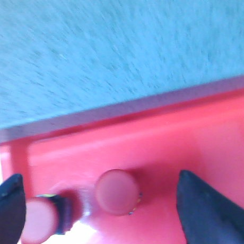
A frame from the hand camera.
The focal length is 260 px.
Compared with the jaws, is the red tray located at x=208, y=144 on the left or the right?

Right.

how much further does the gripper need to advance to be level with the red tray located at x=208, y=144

Approximately 17.4 centimetres.

